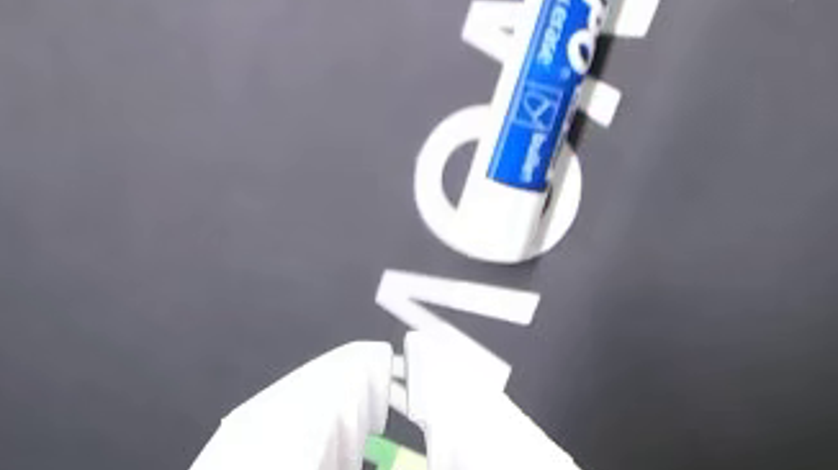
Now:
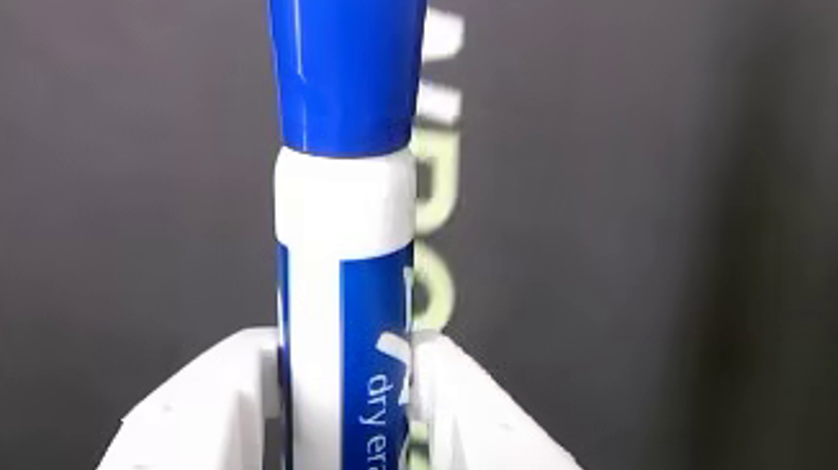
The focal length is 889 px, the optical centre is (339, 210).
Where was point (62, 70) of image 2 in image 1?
[32, 265]
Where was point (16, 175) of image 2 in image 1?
out of view
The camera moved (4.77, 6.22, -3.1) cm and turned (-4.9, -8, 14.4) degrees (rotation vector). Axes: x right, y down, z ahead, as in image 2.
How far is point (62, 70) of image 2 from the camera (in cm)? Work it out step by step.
In image 1: (32, 265)
Lens distortion: small
With the camera's turn undone = (32, 265) rotated by (4.9, 8, -14.4) degrees = (178, 245)
Parallax in y = 245 − 70 = 175 px
Pixels from centre = 245 − 210 = 35 px
Depth = (focal length × move down − pixels from centre × move ahead) / parallax = (889 × 6.22 − 35 × (-3.1)) / 175 = (5529.58 − (-108.5)) / 175 = 5638.08 / 175 = 32.2 cm
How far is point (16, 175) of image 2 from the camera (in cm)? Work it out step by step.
In image 1: out of view, so can't triangulate
Depth ≈ 35.3 cm
